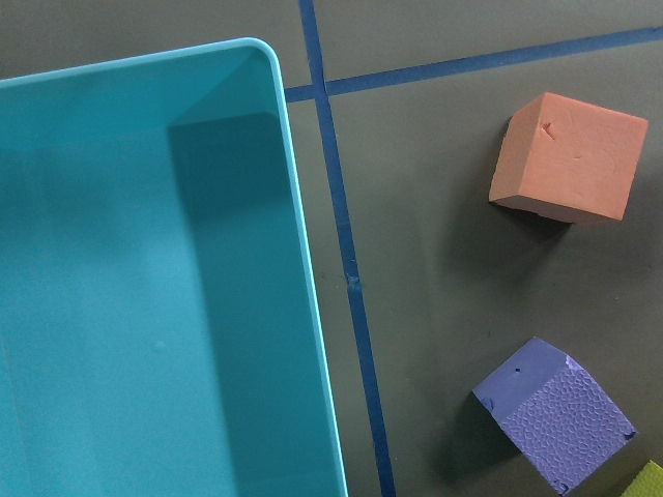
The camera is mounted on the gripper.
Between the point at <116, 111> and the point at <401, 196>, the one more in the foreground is the point at <116, 111>.
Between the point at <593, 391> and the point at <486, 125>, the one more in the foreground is the point at <593, 391>.
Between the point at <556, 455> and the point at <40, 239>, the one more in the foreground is the point at <556, 455>.
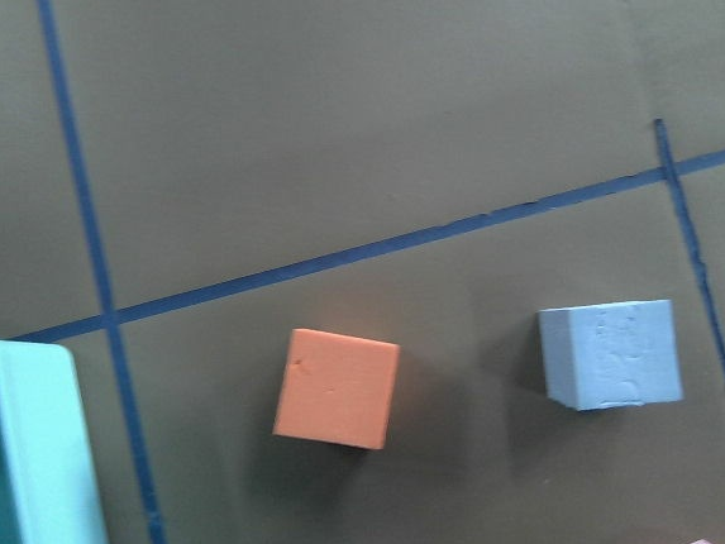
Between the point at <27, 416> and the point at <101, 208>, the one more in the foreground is the point at <27, 416>.
